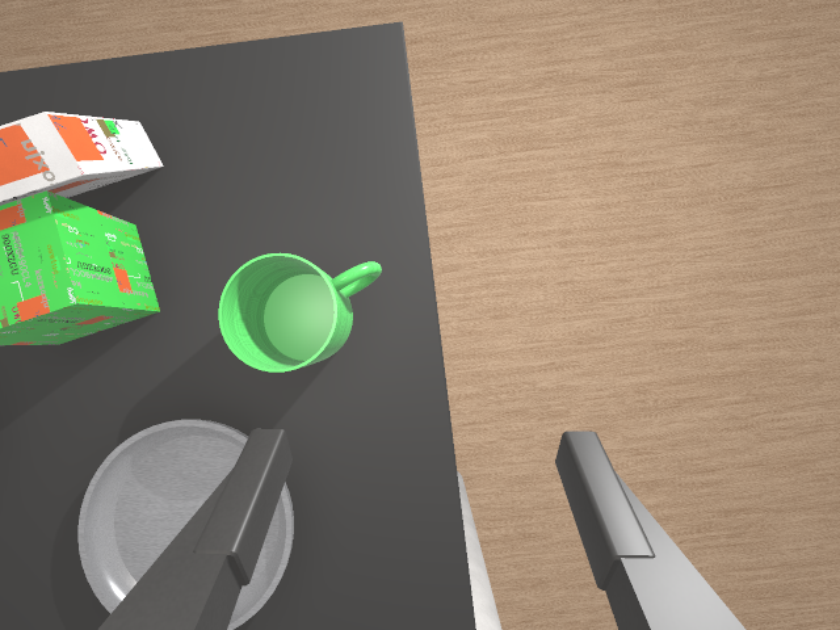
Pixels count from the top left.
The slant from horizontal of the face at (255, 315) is 88 deg.
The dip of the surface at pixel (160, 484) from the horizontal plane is 0 deg.
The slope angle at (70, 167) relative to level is 28 deg.
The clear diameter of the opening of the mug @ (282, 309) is 0.079 m.
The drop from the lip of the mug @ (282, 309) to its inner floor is 0.067 m.
